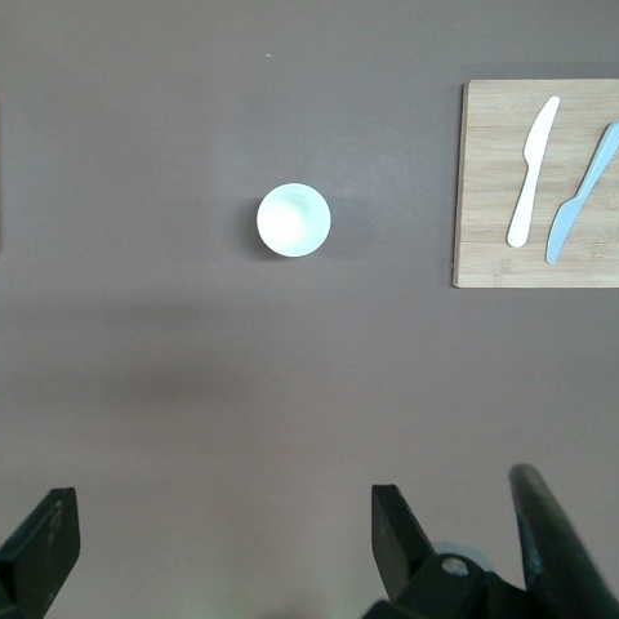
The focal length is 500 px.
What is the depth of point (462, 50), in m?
0.572
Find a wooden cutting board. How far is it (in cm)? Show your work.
Position in the image: (617, 241)
Edges: (560, 80), (560, 286)
Size in pixels = 286 − 80 = 206 px
True size ≈ 23.7 cm
Depth = focal length × true size ÷ size in pixels = 500 × 23.7 ÷ 206 = 57.5 cm
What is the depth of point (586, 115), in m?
0.568
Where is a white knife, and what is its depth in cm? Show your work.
Position in the image: (539, 134)
Edges: (513, 247), (547, 101)
Size in pixels = √((547 − 513)² + (247 − 101)²) = 150 px
True size ≈ 16.8 cm
Depth = focal length × true size ÷ size in pixels = 500 × 16.8 ÷ 150 = 56.0 cm
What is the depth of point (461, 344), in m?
0.624
